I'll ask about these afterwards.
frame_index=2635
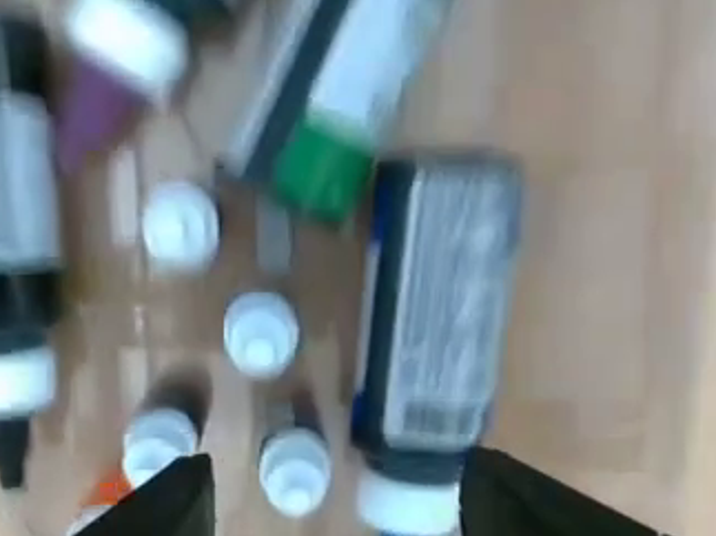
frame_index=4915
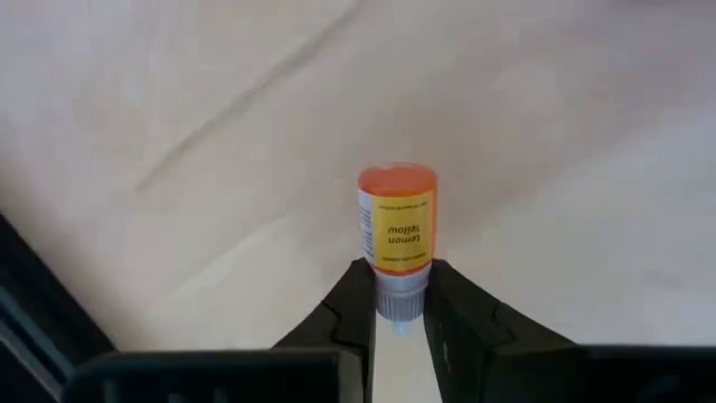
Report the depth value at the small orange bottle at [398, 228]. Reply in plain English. Roughly 83 mm.
